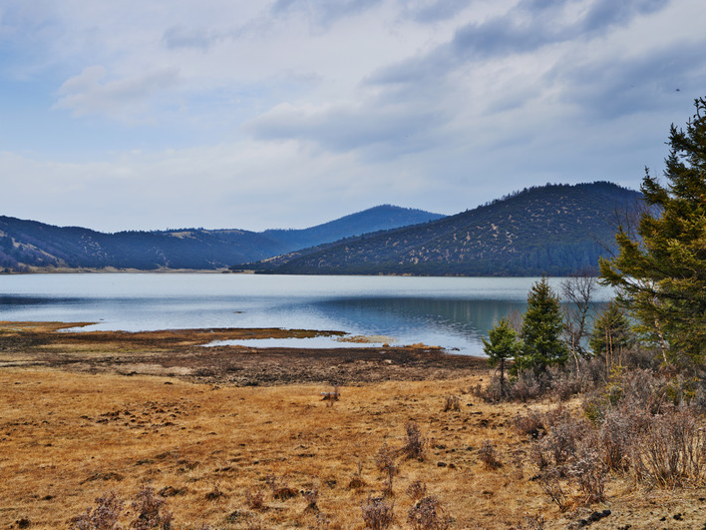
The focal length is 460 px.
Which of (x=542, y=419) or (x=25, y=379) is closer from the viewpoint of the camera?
(x=542, y=419)

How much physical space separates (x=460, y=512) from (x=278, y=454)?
660cm

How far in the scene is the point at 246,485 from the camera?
35.7 feet

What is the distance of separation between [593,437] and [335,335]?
165 feet

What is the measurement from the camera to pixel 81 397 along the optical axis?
72.2 feet

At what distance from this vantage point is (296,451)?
13842 mm

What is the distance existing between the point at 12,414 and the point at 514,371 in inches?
867

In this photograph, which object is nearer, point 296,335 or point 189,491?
point 189,491

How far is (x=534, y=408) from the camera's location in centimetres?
1773

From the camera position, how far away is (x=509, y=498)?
348 inches

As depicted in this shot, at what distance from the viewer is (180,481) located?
11333 mm

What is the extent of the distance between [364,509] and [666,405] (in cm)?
641

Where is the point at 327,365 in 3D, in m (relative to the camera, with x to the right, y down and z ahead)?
(-2.18, 8.45, 39.15)

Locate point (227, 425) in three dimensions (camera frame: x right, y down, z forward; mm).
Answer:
(-4764, 6085, 17682)

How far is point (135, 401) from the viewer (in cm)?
2185

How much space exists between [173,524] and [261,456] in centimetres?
484

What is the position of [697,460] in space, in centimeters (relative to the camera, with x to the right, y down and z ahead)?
(532, 302, 736)

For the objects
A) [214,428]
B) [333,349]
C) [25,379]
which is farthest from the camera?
[333,349]

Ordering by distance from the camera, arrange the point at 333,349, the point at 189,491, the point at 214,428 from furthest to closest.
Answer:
the point at 333,349 → the point at 214,428 → the point at 189,491

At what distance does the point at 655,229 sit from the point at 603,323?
34.8 ft

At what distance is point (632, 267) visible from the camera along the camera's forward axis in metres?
16.5

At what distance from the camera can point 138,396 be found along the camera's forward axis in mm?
23004

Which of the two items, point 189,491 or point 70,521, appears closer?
point 70,521
